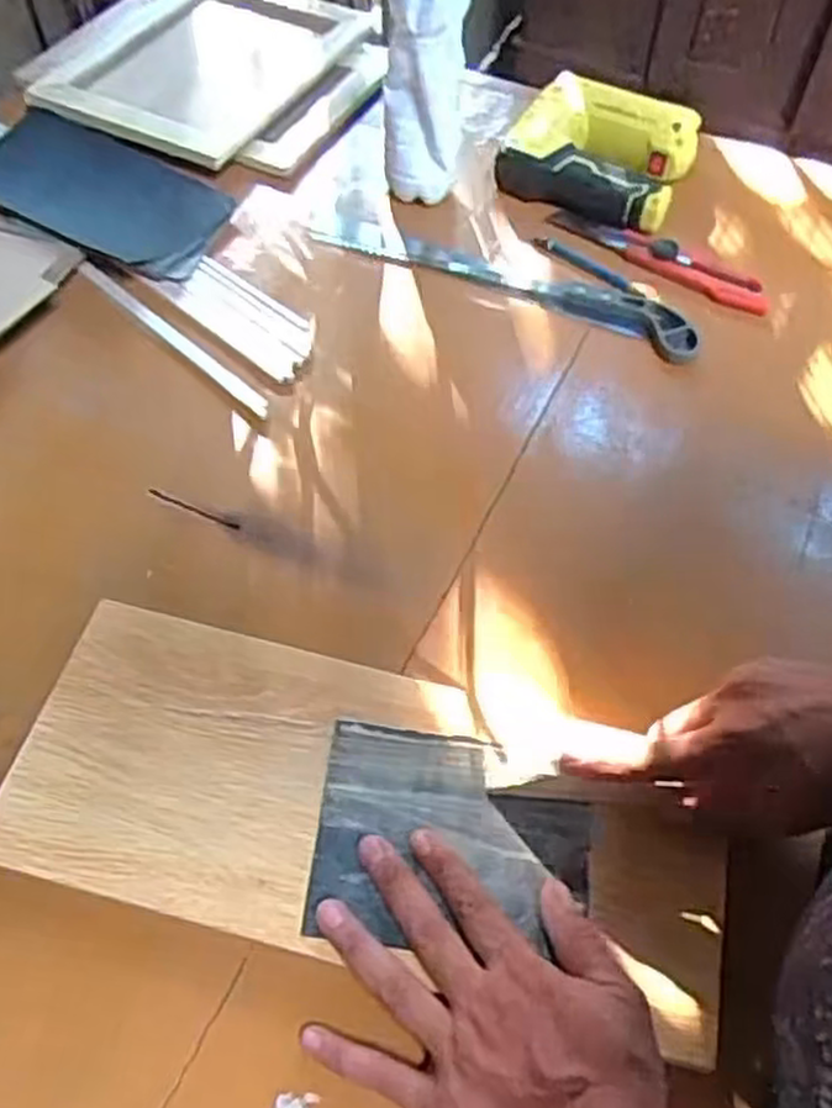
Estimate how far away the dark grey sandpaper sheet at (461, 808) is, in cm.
47.5
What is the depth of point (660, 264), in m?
0.756
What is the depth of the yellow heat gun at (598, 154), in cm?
81.1
